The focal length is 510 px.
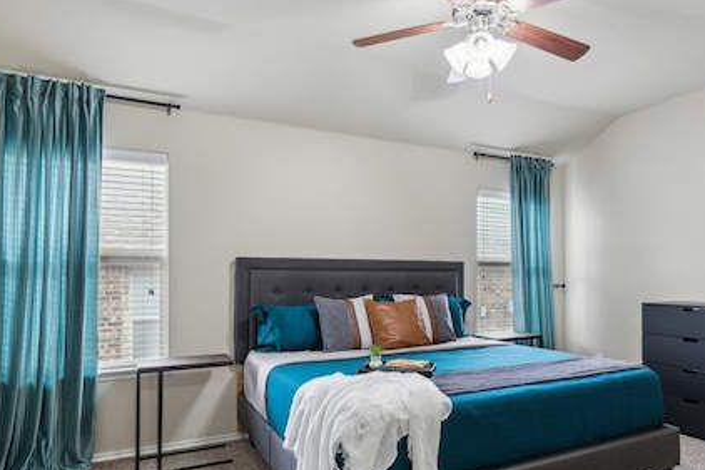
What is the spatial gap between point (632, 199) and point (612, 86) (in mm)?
1127

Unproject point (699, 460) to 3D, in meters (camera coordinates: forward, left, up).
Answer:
(2.87, -2.18, -1.41)

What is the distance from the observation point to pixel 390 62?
365 cm

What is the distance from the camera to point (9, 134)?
327cm

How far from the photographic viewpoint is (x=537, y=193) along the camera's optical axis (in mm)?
4930

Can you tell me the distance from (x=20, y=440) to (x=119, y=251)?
1.24 metres

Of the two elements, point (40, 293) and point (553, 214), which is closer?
point (40, 293)

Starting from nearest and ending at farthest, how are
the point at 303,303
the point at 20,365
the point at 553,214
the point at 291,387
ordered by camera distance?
1. the point at 291,387
2. the point at 20,365
3. the point at 303,303
4. the point at 553,214

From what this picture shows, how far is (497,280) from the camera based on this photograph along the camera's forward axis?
486 cm

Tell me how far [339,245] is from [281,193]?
0.61 meters

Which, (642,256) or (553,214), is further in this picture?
(553,214)

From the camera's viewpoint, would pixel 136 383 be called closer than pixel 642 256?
Yes

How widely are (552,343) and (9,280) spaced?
4305 mm

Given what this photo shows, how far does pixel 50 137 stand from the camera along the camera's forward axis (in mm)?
3343

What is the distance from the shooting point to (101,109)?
348 cm

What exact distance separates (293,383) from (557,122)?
342 centimetres

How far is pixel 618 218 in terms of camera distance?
4.52 m

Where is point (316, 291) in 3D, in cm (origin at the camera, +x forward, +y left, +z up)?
(400, 27, -45)

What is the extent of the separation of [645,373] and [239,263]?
9.02ft

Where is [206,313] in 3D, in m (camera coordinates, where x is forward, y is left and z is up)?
(3.73, 1.03, -0.57)

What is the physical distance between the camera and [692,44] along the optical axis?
3.14 metres

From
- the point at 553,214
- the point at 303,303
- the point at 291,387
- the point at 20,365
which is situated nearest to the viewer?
the point at 291,387

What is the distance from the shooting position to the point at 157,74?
3.45 metres
